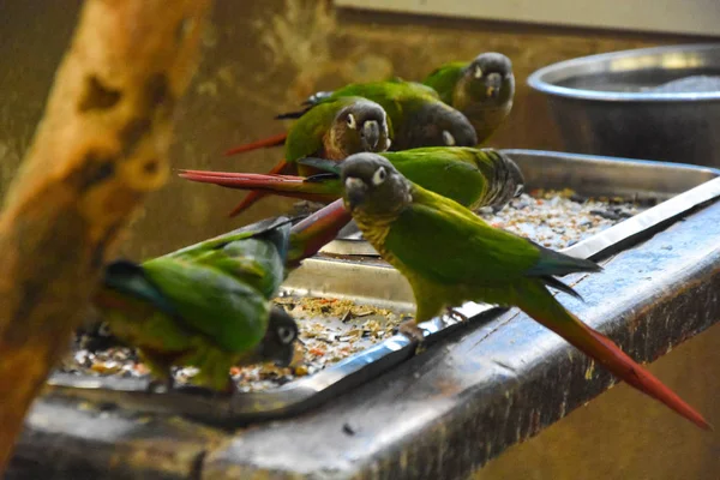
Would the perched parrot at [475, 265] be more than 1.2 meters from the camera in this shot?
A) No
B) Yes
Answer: A)
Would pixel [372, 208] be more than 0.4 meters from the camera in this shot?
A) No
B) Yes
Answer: B)
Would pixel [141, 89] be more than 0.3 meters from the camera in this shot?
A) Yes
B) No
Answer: A)
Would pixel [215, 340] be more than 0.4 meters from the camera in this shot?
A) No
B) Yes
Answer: B)
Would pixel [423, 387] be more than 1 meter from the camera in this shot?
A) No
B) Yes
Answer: A)
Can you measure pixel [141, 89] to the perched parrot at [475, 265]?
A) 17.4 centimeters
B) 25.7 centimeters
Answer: B)
